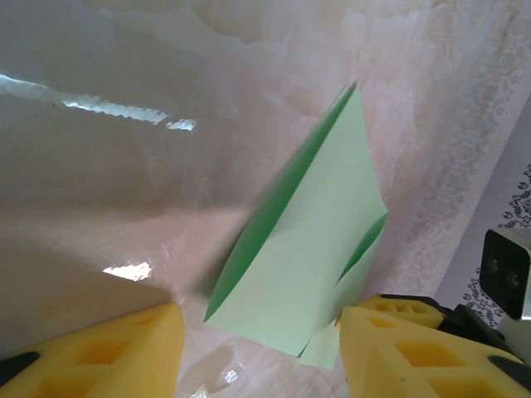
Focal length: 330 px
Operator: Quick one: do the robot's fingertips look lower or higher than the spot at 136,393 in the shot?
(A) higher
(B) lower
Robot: (A) higher
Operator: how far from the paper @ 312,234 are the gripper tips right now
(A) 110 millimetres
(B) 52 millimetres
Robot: (B) 52 millimetres
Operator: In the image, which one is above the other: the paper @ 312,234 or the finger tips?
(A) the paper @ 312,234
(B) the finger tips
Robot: (A) the paper @ 312,234
